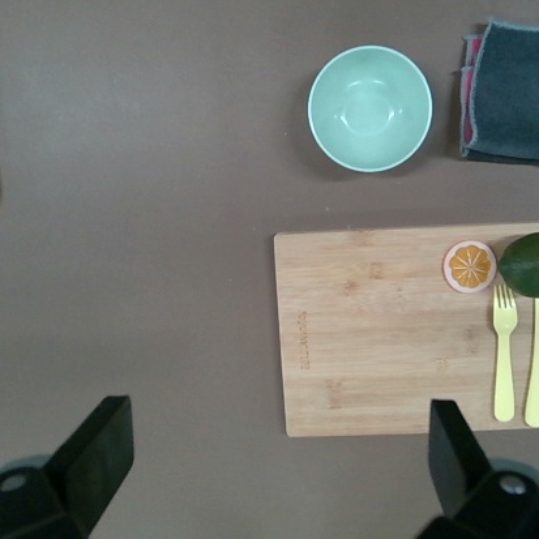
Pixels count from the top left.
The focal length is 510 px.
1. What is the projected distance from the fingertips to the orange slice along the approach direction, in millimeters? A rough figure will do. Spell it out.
three hundred eighty-two millimetres
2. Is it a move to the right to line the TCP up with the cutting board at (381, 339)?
yes
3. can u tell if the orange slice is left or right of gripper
right
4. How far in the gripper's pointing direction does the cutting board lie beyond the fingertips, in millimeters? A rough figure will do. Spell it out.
three hundred ninety-three millimetres
